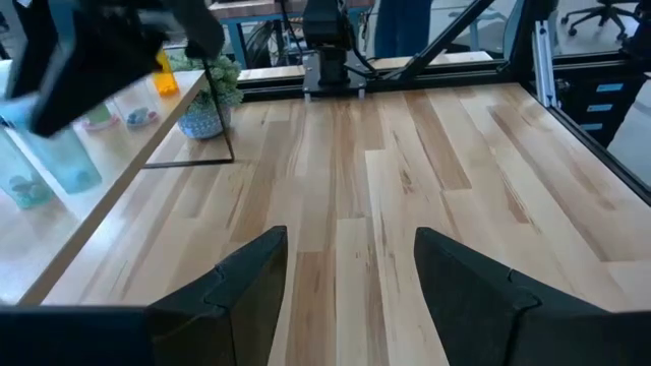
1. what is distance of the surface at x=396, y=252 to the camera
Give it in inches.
14.0 inches
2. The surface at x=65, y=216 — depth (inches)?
8.9 inches
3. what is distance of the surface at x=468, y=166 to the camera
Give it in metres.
0.459 metres
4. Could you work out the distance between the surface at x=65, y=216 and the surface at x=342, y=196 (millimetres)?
288 millimetres
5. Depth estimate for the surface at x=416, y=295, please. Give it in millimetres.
314 millimetres
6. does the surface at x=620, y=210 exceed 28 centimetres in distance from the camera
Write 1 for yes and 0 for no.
1
